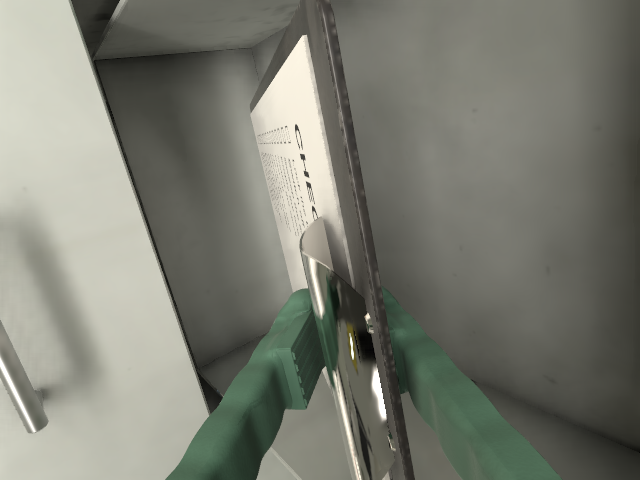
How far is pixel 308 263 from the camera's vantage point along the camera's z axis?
0.394 ft

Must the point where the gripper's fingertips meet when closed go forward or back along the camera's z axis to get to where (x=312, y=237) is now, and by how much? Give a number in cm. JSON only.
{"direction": "back", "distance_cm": 3.5}

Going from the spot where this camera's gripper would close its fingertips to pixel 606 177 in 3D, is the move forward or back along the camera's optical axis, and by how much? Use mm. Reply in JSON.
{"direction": "forward", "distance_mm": 74}

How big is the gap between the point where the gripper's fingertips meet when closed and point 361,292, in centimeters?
5.4

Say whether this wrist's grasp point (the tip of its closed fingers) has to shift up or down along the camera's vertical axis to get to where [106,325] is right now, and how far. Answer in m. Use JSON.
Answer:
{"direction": "down", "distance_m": 0.031}

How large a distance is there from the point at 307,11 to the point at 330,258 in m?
0.081

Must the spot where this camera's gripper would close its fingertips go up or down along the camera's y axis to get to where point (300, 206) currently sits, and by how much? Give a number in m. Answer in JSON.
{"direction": "up", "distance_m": 0.050}

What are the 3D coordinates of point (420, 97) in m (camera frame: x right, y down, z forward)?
(0.084, -0.119, 0.335)

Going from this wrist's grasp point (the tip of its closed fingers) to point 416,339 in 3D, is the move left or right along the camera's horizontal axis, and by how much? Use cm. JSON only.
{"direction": "right", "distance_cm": 2.2}

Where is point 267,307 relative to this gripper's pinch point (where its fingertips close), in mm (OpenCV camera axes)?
(-83, 62, 394)

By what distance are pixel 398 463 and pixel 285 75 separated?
5.55 inches

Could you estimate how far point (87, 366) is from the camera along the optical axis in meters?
0.299

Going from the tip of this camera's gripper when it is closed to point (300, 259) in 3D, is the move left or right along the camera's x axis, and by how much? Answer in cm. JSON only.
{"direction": "left", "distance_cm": 2.2}

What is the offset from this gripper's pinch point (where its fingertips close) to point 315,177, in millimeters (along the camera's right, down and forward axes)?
(-10, -55, -32)

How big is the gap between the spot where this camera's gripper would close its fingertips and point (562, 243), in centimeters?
19.8

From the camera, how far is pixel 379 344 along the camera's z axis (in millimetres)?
117

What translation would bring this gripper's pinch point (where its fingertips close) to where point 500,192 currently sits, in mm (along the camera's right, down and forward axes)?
(130, -70, 133)

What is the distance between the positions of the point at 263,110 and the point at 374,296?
184mm

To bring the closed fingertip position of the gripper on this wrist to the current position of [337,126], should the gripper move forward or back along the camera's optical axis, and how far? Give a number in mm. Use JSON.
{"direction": "back", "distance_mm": 72}

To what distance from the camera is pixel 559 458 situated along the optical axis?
295 mm
